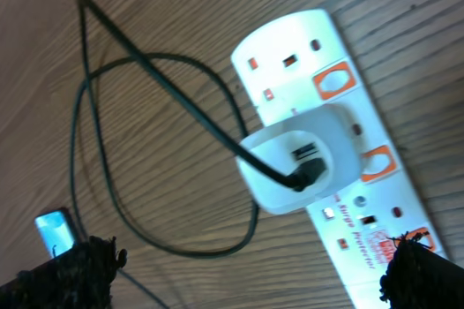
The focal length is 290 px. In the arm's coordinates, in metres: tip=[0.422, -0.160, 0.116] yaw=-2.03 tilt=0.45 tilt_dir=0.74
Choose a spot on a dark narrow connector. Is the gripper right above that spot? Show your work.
Dark narrow connector: at (310, 169)
Spot straight below the gripper: (305, 186)
Gap right in the picture: about 0.004 m
Gap up in the picture: about 0.013 m
Picture right, in the arm's axes = (cos(yaw), sin(yaw)) = (cos(-2.03), sin(-2.03)) = (-0.443, -0.896)
Picture up, in the arm's axes = (-sin(yaw), cos(yaw)) = (0.896, -0.443)
Move = gap right * picture right + gap up * picture up = 0.004 * (-0.443, -0.896) + 0.013 * (0.896, -0.443) = (0.010, -0.009) m
New position = tip + move = (0.422, -0.160) + (0.010, -0.009) = (0.432, -0.169) m
Distance to move = sqrt(0.010^2 + (-0.009)^2) = 0.013 m
Lined up (within 0.02 m)? 0.013 < 0.02, so yes
